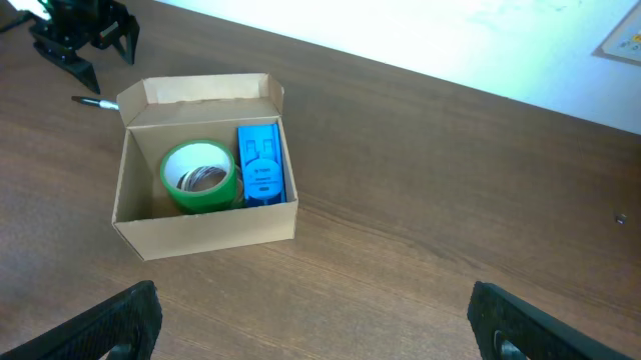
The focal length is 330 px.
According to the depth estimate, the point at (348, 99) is 630 mm from the camera.
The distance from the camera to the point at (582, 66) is 605 mm.
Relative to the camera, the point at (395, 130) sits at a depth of 593 mm.
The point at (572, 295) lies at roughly 443 mm from the camera.
